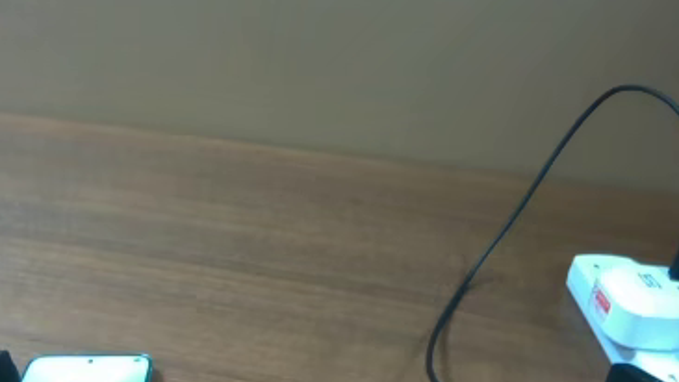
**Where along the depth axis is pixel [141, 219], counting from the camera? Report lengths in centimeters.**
48.6 cm

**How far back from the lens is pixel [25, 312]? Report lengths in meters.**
0.372 m

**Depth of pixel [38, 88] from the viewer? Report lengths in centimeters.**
64.5 cm

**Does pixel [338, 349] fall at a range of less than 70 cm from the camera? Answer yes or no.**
Yes

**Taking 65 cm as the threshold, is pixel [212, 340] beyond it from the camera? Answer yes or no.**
No

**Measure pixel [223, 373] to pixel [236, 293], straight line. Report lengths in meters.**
0.074 m

